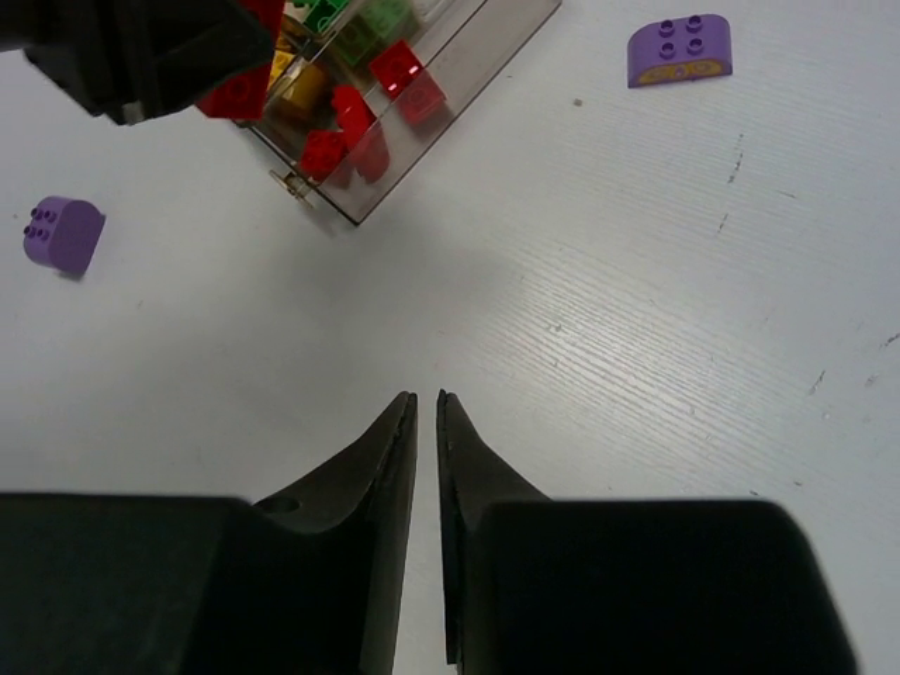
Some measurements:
To tow the purple lego at pixel (689, 48) toward the nearer side edge of the picture, do you pull it left?
=> no
In a left-right flipped copy of this image, is the gripper to the right or left of the purple lego at pixel (689, 48)?
=> right
